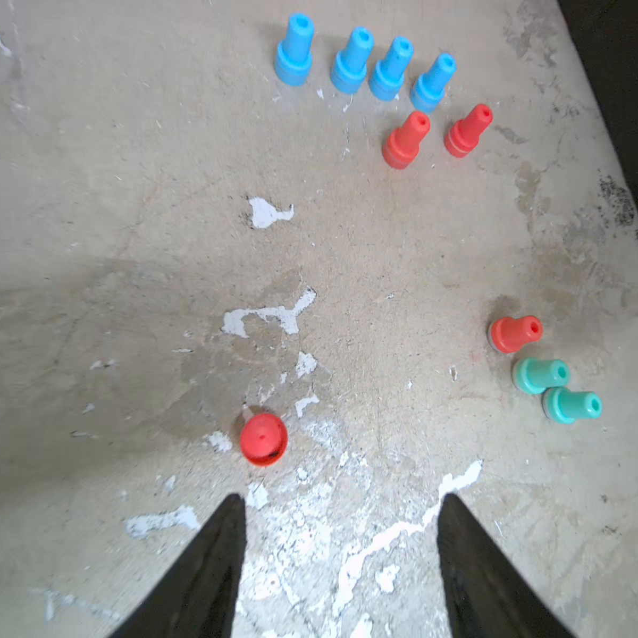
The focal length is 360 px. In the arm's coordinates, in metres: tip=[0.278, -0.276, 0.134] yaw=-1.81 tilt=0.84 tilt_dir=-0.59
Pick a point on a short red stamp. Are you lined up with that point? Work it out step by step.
Short red stamp: at (515, 333)
Where the gripper would land, going straight down: (268, 473)
Gap right in the picture: about 0.168 m
Gap up in the picture: about 0.085 m
Picture right, in the arm's axes = (cos(yaw), sin(yaw)) = (cos(-1.81), sin(-1.81)) = (-0.237, -0.972)
Picture up, in the arm's axes = (-sin(yaw), cos(yaw)) = (0.972, -0.237)
Move = gap right * picture right + gap up * picture up = 0.168 * (-0.237, -0.972) + 0.085 * (0.972, -0.237) = (0.043, -0.183) m
New position = tip + move = (0.278, -0.276) + (0.043, -0.183) = (0.321, -0.459) m
Distance to move = sqrt(0.043^2 + (-0.183)^2) = 0.188 m
Lined up (within 0.02 m)? 0.188 >= 0.02, so no
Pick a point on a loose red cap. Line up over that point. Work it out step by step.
Loose red cap: at (262, 439)
Where the gripper would land, going straight down: (268, 473)
Gap right in the picture: about -0.004 m
Gap up in the picture: about 0.017 m
Picture right, in the arm's axes = (cos(yaw), sin(yaw)) = (cos(-1.81), sin(-1.81)) = (-0.237, -0.972)
Picture up, in the arm's axes = (-sin(yaw), cos(yaw)) = (0.972, -0.237)
Move = gap right * picture right + gap up * picture up = -0.004 * (-0.237, -0.972) + 0.017 * (0.972, -0.237) = (0.017, 0.000) m
New position = tip + move = (0.278, -0.276) + (0.017, 0.000) = (0.295, -0.276) m
Distance to move = sqrt(0.017^2 + 0.000^2) = 0.017 m
Lined up before moving (within 0.02 m)? 0.017 < 0.02, so yes
